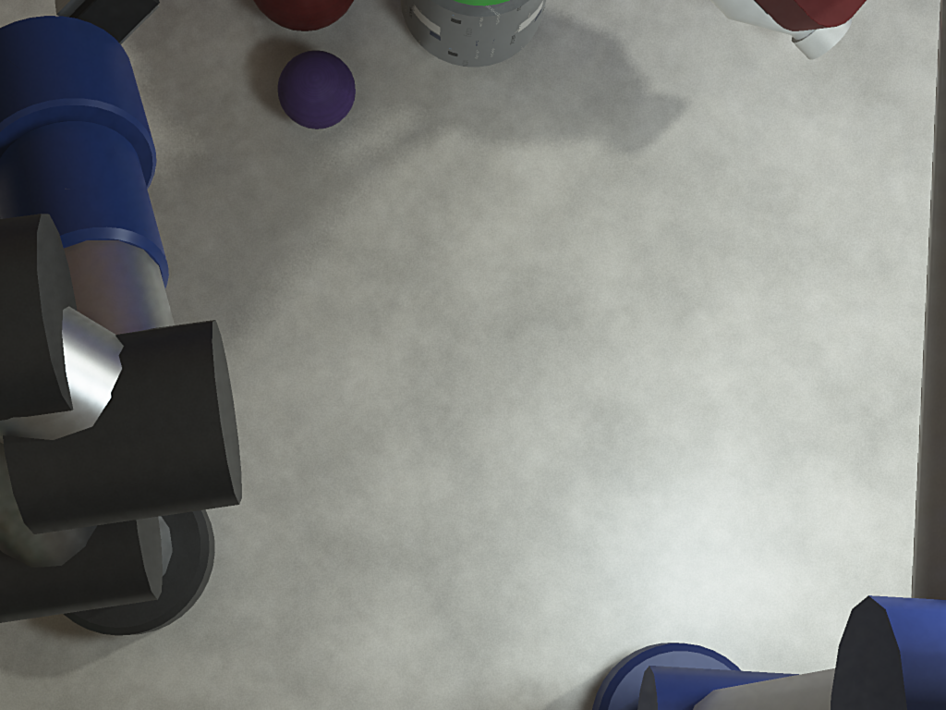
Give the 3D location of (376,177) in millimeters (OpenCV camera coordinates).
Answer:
(-54, -100, 922)

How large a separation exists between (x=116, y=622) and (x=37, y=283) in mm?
357

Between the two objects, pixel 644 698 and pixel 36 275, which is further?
pixel 644 698

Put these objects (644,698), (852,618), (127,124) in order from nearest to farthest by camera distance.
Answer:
(852,618) → (127,124) → (644,698)

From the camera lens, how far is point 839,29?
86.0 cm

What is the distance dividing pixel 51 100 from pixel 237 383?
0.277 m

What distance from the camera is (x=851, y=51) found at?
3.106ft

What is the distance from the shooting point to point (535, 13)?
88.8 cm

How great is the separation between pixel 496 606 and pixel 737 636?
0.431ft

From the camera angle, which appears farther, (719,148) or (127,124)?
(719,148)

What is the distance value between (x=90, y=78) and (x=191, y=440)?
18.4 cm

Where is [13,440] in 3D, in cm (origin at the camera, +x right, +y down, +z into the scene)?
(-15.6, 2.9, 56.0)

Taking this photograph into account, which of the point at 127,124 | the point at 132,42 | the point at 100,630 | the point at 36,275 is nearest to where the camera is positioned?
the point at 36,275

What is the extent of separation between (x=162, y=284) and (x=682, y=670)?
0.288m

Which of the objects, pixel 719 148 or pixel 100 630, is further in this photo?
pixel 719 148

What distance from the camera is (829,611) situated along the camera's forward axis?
2.937 feet

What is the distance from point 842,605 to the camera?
89.6 cm

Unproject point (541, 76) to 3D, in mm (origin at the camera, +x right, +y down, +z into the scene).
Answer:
(39, -158, 936)

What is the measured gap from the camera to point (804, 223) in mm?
929

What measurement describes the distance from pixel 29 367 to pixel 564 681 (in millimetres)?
436

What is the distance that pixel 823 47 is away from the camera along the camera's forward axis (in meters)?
0.863

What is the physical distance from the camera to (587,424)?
35.65 inches

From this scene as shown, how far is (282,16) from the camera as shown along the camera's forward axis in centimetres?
89.3
